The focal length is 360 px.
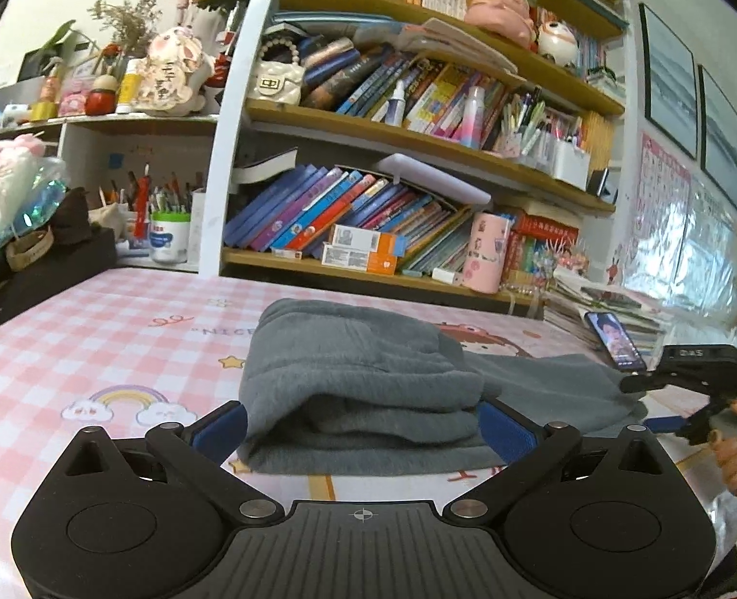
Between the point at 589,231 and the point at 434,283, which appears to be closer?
the point at 434,283

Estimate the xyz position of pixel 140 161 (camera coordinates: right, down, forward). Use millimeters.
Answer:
(-594, -370, 757)

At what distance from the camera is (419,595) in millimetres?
38

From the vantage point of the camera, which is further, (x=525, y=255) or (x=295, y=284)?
(x=525, y=255)

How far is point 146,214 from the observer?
57.6 cm

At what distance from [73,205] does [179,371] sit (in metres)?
0.414

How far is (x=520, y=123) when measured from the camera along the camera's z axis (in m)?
0.663

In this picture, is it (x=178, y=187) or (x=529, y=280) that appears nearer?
(x=178, y=187)

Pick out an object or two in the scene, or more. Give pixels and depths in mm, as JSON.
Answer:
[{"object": "pink checked tablecloth", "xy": [99, 331], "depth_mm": 300}, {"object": "grey garment", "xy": [364, 369], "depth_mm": 199}, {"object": "shelf", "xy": [356, 278], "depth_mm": 680}, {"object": "pink cup", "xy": [485, 253], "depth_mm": 702}]

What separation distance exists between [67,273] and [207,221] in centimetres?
26.2

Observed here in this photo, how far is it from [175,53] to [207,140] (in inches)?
12.78

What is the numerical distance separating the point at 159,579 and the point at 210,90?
781 millimetres

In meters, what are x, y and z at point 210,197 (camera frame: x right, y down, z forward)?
(-0.272, -0.179, 0.564)

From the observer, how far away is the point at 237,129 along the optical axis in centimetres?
54.6

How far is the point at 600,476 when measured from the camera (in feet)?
0.199

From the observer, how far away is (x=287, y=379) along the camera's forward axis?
0.184 m

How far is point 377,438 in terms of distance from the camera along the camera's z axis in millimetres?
212

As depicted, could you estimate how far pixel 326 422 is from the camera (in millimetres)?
194
